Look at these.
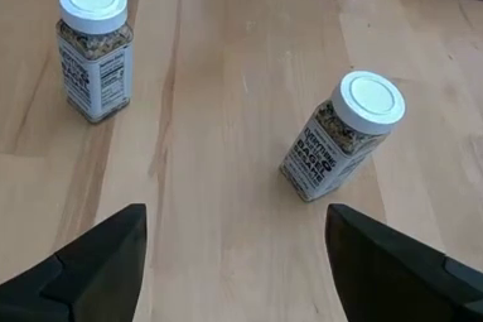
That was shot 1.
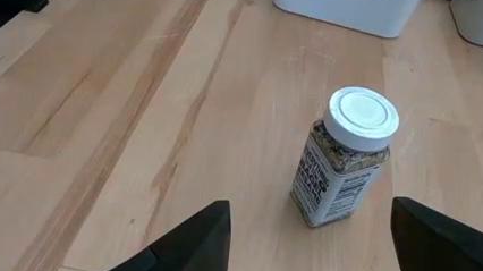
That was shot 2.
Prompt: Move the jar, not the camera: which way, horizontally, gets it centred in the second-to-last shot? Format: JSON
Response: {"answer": "right"}

